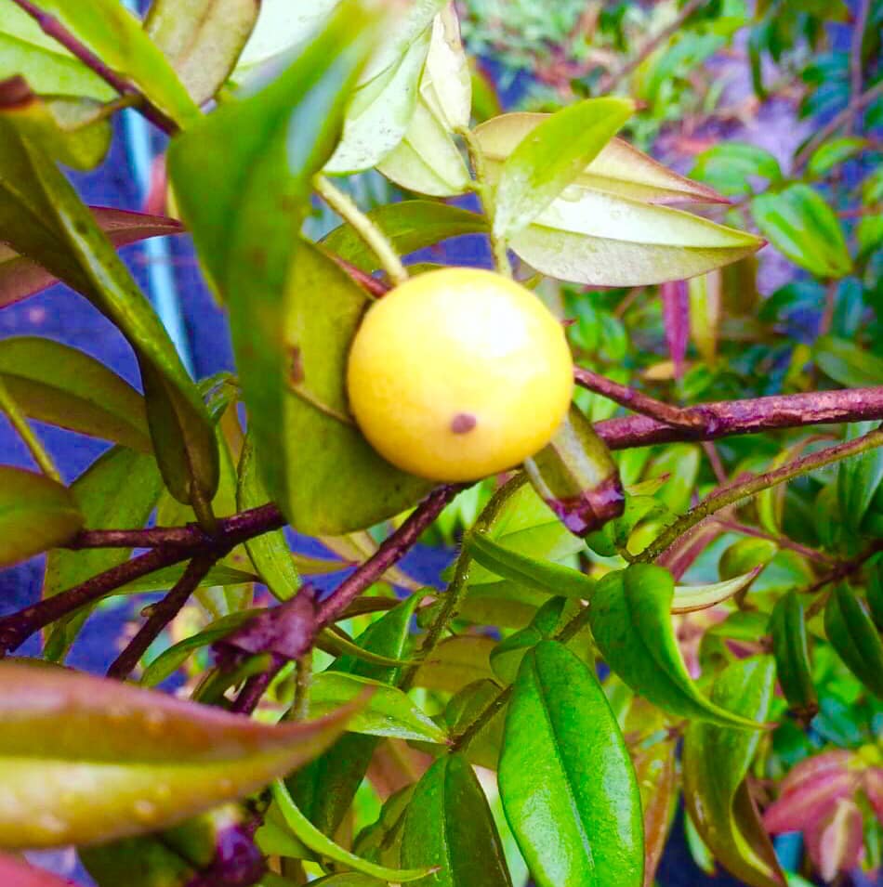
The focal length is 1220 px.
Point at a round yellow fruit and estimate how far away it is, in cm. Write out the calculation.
Location: (459, 374)
Edges: (349, 387), (571, 361)
Size in pixels = √((571 - 349)² + (387 - 361)²) = 224 px
Real size ≈ 1.9 cm
Depth = focal length × real size / size in pixels = 1220 × 1.9 / 224 = 10.3 cm
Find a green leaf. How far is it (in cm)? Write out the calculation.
Location: (626, 242)
Edges: (511, 239), (760, 246)
Size in pixels = √((760 - 511)² + (246 - 239)²) = 249 px
Real size ≈ 2.8 cm
Depth = focal length × real size / size in pixels = 1220 × 2.8 / 249 = 13.7 cm
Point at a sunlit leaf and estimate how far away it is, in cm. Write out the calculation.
Location: (599, 170)
Edges: (477, 129), (724, 202)
Size in pixels = √((724 - 477)² + (202 - 129)²) = 258 px
Real size ≈ 3.1 cm
Depth = focal length × real size / size in pixels = 1220 × 3.1 / 258 = 14.7 cm
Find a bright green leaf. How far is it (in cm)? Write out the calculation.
Location: (649, 644)
Edges: (608, 573), (718, 723)
Size in pixels = √((718 - 608)² + (723 - 573)²) = 186 px
Real size ≈ 1.9 cm
Depth = focal length × real size / size in pixels = 1220 × 1.9 / 186 = 12.5 cm
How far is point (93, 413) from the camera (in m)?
0.15
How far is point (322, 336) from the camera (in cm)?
10.8
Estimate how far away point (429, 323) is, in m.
0.10
